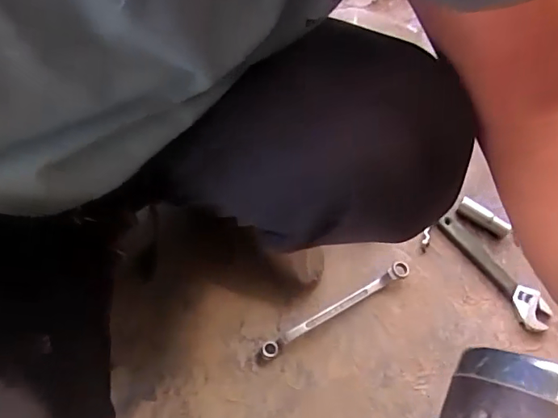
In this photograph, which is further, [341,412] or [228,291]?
[228,291]

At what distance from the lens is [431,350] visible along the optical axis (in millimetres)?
628

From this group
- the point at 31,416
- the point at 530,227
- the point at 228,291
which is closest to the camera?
the point at 530,227

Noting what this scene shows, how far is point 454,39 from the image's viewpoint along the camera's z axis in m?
0.290

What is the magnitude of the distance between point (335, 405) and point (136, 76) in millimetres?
478

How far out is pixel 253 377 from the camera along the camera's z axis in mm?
616

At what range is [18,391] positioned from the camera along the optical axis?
12.45 inches

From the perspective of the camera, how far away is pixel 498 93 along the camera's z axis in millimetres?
277

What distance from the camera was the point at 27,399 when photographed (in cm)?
31.7

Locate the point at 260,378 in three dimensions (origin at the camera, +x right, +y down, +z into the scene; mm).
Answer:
(-23, 208, 615)

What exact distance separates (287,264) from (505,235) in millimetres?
334

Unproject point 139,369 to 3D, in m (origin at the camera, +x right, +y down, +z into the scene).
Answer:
(-0.169, 0.194, 0.613)

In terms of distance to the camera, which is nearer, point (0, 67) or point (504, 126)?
point (0, 67)

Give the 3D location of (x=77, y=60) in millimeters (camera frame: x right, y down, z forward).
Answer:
(-98, -73, 247)

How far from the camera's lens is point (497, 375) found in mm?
221

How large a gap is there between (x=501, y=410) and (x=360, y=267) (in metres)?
0.486

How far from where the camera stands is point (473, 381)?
0.754 feet

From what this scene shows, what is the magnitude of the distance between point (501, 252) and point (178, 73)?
1.972 feet

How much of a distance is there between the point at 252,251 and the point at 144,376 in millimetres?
205

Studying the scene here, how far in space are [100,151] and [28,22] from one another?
115 mm

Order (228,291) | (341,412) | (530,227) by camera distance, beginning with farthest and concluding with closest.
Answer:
(228,291) → (341,412) → (530,227)

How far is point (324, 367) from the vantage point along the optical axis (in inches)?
24.57

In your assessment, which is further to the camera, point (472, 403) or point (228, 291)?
point (228, 291)
